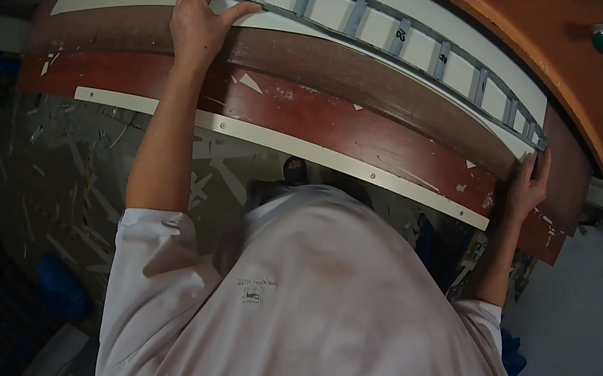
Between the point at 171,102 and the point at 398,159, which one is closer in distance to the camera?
the point at 171,102

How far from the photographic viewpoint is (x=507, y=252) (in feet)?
1.064

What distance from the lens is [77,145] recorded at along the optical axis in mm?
1229

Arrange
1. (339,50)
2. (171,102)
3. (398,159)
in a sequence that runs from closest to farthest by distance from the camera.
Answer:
(171,102)
(339,50)
(398,159)

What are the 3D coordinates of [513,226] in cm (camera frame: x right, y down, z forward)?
(36.8, 5.7, 32.4)

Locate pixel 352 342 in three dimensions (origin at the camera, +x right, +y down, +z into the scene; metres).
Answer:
(0.037, 0.111, 0.156)

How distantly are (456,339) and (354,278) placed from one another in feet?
0.403

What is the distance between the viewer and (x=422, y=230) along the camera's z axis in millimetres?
1366

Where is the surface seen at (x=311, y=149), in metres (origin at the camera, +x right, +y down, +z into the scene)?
(0.014, -0.052, 0.343)

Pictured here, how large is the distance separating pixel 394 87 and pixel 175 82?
282 millimetres

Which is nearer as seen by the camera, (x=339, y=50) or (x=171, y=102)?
(x=171, y=102)

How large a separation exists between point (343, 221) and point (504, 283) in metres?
0.320

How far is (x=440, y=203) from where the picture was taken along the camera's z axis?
1.170 ft

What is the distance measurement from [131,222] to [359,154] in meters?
0.315

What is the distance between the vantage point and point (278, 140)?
33.8 cm

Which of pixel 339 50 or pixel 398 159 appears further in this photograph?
pixel 398 159

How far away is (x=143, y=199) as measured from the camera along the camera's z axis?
254 millimetres

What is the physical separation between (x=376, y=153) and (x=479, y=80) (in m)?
0.210

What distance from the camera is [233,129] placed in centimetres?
33.2

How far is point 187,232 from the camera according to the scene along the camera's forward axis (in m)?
0.280

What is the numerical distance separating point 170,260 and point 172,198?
0.087 m

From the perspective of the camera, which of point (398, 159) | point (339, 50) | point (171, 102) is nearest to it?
point (171, 102)

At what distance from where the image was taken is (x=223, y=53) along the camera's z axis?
0.324 meters
